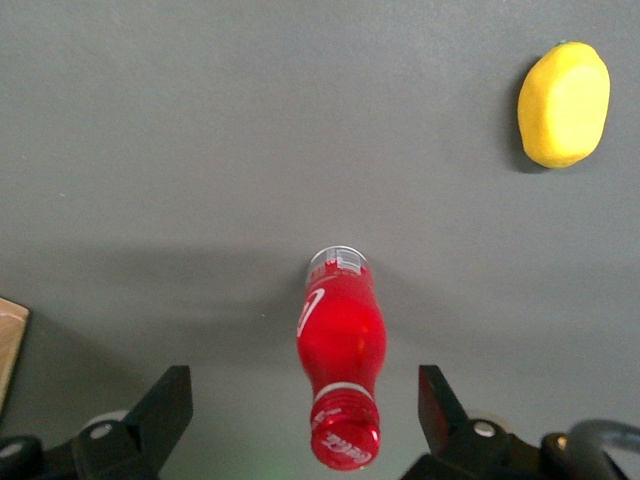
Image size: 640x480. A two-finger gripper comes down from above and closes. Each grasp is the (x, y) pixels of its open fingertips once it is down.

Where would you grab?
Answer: [[491, 108], [610, 107]]

